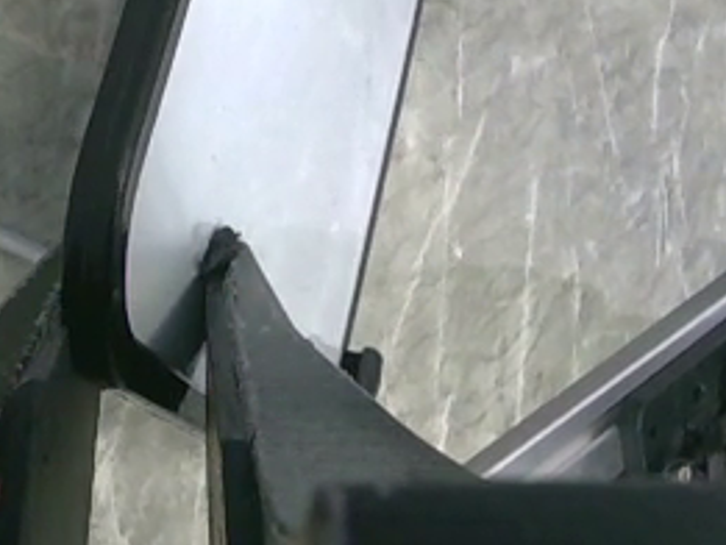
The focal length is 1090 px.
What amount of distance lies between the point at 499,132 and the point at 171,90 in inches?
11.65

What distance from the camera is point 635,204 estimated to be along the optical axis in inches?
19.24

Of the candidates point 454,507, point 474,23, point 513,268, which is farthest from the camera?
point 513,268

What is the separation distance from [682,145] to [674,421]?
0.403ft

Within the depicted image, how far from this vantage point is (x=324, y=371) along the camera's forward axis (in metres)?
0.099

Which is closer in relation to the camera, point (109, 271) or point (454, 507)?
point (454, 507)

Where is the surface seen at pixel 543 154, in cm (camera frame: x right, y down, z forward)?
(6.9, -4.7, 43.4)

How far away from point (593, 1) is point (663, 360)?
0.161 meters

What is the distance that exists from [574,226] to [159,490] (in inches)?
8.63

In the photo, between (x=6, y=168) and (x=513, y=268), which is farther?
(x=513, y=268)

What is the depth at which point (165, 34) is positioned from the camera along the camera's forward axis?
0.126 m

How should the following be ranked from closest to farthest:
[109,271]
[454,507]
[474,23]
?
[454,507], [109,271], [474,23]

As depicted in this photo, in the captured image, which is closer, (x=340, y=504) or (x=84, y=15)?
(x=340, y=504)

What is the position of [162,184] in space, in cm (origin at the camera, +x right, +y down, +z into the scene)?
(-2.4, -1.1, 12.9)

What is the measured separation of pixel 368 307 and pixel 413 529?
0.328 metres

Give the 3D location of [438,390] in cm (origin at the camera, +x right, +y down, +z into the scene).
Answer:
(2.5, 4.0, 39.4)

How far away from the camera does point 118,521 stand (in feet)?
0.964

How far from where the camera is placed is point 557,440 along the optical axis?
1.480 ft

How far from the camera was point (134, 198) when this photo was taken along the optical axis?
122mm

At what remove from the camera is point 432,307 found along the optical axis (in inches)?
15.30

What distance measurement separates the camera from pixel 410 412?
1.257ft

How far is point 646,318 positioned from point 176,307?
0.389 meters

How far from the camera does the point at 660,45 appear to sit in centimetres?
50.0
